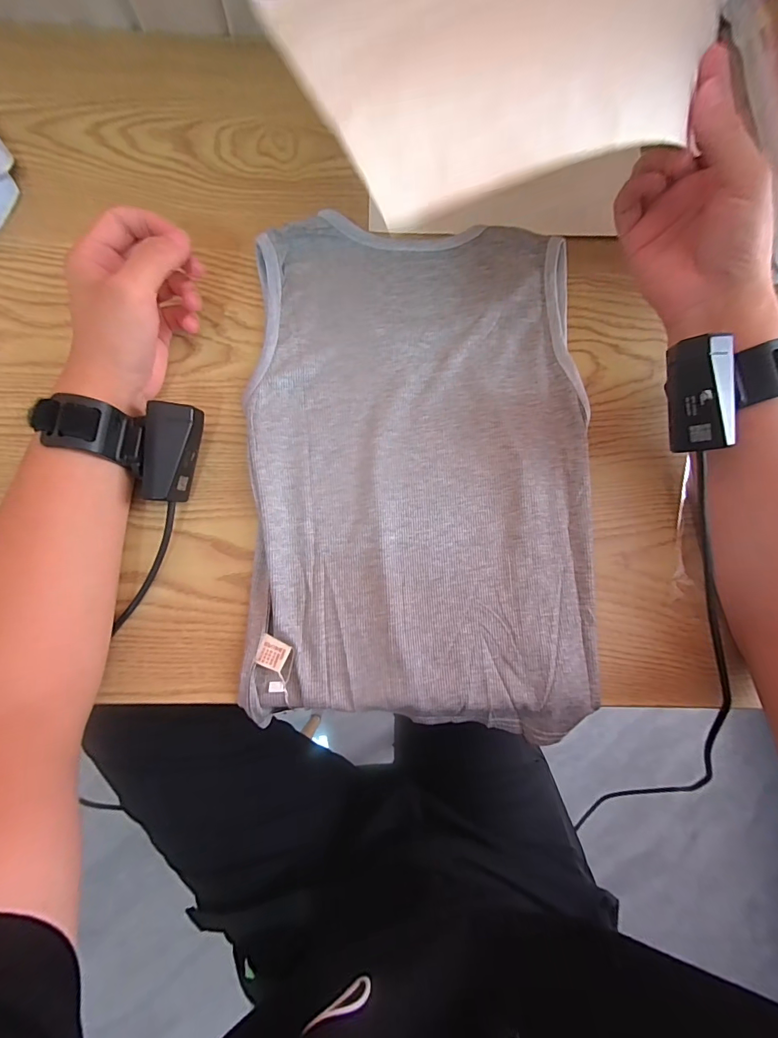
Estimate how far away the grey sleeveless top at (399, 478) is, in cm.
31.3
